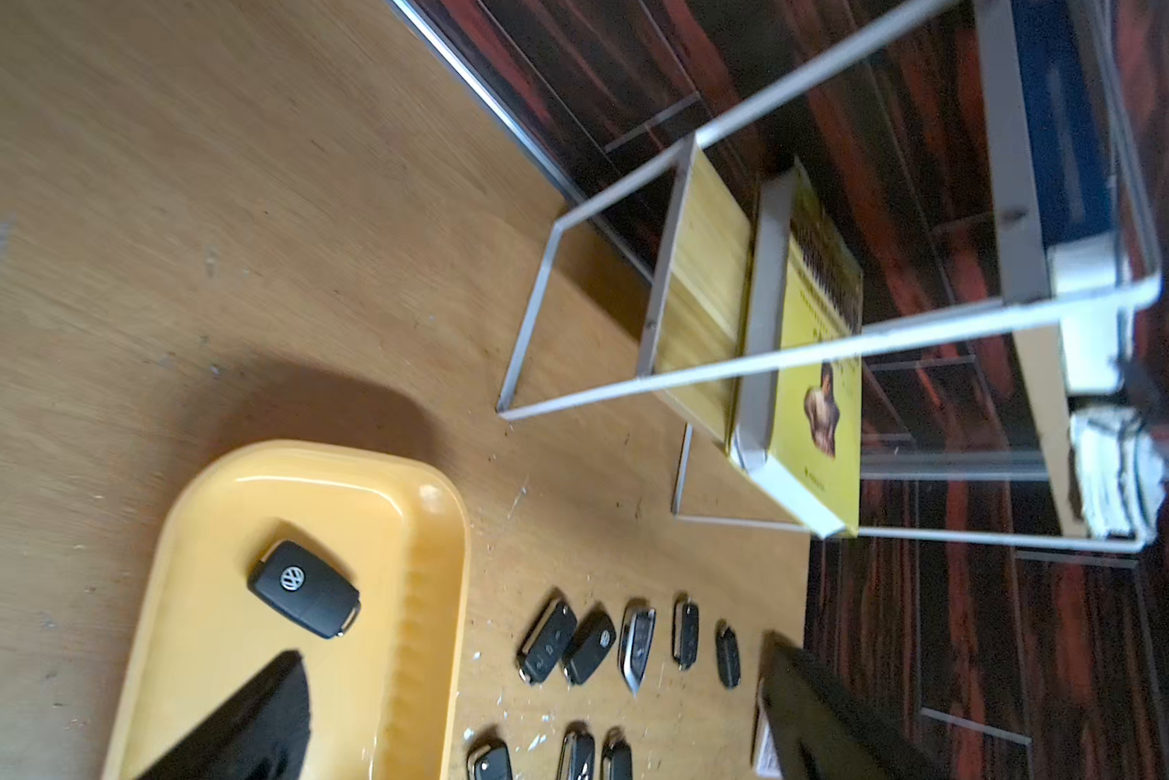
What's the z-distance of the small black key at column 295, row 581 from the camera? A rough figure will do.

~289mm.

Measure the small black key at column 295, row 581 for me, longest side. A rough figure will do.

~70mm.

